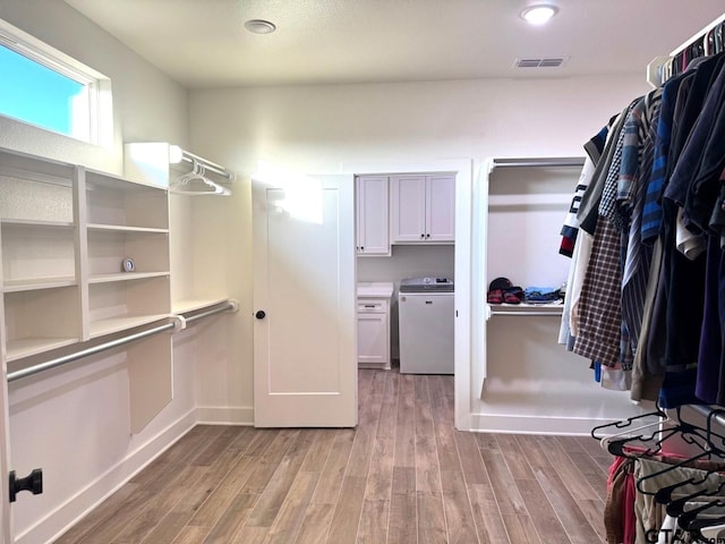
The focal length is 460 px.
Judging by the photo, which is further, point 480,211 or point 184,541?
point 480,211

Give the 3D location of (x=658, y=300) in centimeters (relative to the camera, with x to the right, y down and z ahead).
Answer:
(75, 7, 116)

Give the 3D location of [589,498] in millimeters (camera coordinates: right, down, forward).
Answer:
(1236, 1230, 2510)

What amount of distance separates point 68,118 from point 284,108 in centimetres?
151

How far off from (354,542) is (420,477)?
72 centimetres

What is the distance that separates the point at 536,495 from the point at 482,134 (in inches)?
94.6

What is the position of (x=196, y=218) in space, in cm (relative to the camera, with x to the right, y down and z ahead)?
(-129, -42, 358)

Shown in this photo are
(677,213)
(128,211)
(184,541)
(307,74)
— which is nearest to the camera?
(677,213)

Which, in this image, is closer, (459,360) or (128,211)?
(128,211)

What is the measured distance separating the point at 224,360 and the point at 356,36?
8.23 feet

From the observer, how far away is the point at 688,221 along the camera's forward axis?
40.0 inches

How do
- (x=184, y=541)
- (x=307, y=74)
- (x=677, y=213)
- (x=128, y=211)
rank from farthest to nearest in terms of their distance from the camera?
(x=307, y=74) > (x=128, y=211) > (x=184, y=541) > (x=677, y=213)

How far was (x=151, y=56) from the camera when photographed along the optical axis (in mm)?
2926

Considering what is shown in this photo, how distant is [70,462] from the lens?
7.50 ft

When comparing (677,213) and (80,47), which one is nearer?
(677,213)

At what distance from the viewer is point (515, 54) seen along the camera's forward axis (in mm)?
2934

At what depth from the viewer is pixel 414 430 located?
3.50 m

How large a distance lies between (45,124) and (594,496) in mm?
3437

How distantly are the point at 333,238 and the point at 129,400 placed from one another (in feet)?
5.62

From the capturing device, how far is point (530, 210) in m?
3.35

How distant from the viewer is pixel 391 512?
2.37 m

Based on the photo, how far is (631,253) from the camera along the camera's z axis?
4.19 feet

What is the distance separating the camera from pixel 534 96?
3346 mm
